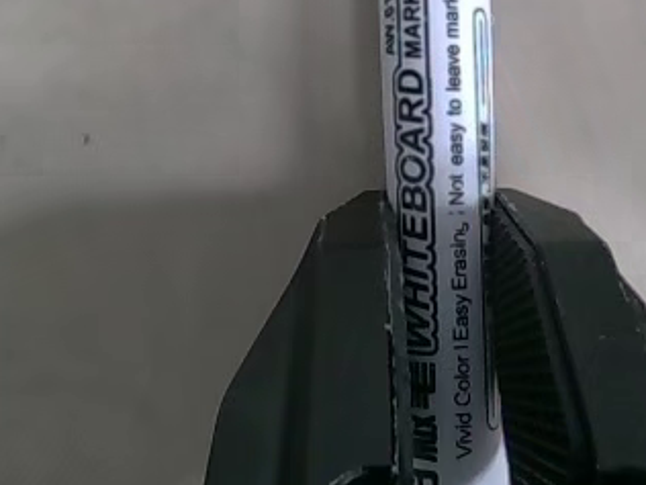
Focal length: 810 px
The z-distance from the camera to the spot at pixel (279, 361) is 7.0 centimetres.
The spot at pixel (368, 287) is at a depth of 7.4 centimetres.
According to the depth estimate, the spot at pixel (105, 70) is 9.8 centimetres from the camera.
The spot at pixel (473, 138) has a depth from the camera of 9.2 centimetres.
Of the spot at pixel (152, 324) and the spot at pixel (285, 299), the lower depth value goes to the spot at pixel (285, 299).
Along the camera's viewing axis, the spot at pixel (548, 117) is 10.3 centimetres out.
